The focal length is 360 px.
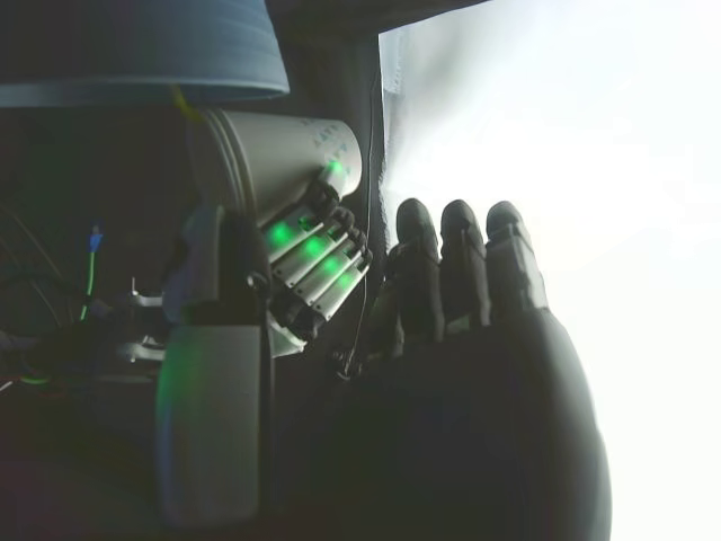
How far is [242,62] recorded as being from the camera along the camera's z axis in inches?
4.36

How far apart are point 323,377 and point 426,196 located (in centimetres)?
29.7

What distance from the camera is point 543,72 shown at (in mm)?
310

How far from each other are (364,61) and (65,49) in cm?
37.8

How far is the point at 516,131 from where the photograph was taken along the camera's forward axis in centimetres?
34.3

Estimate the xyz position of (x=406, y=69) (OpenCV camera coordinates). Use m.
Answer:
(0.024, -0.232, 0.394)

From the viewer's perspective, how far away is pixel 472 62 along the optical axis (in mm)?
346

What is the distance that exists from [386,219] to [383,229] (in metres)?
0.019

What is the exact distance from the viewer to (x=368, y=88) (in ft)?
1.394

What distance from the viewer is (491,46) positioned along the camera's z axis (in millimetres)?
329

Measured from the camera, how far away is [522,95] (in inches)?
12.93

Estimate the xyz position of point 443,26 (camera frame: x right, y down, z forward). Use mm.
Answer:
(58, -250, 348)

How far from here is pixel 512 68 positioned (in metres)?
0.325

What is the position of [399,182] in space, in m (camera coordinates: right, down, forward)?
(0.019, -0.121, 0.460)

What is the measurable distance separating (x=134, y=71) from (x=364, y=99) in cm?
38.3

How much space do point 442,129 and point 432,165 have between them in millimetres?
42

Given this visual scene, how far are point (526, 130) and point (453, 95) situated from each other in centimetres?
8.9

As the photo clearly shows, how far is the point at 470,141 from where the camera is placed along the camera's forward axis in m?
0.379
